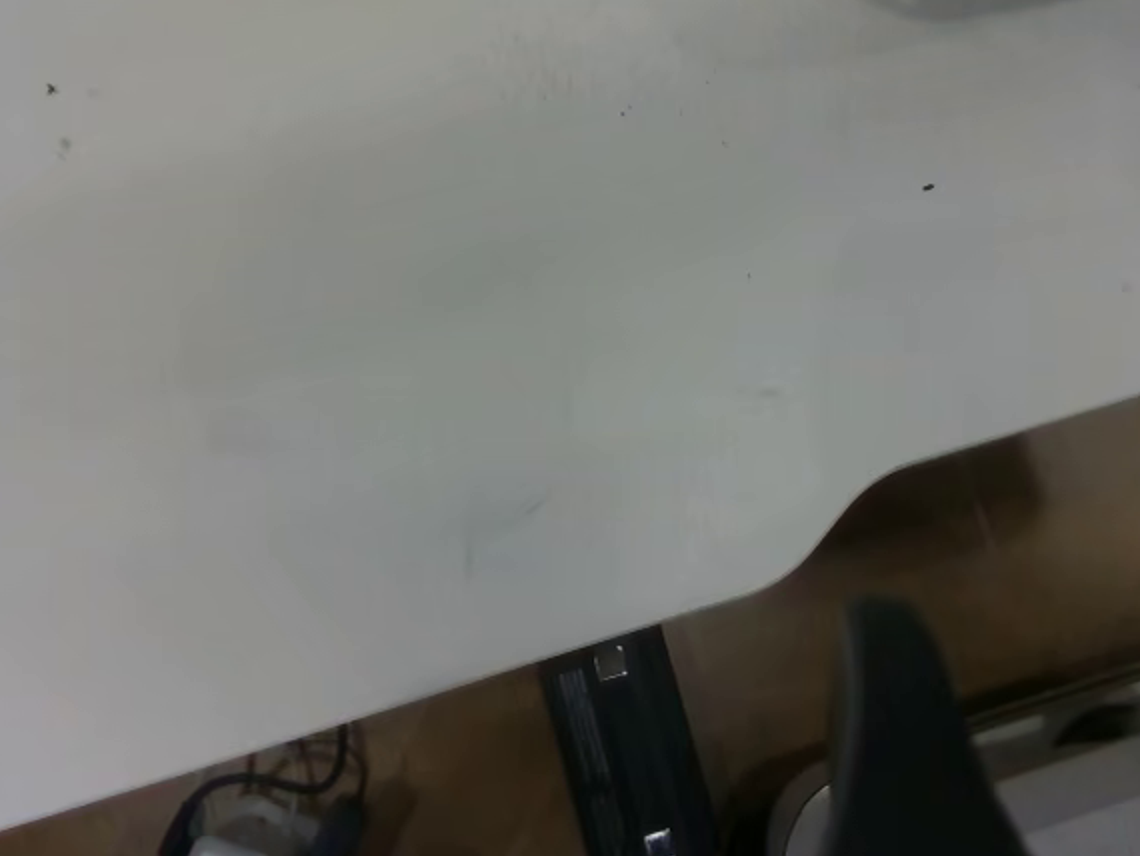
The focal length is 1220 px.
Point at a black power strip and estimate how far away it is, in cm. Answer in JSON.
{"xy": [621, 749], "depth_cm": 109.4}
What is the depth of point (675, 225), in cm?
41.7
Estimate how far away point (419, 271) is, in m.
0.413
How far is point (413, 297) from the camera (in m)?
0.411
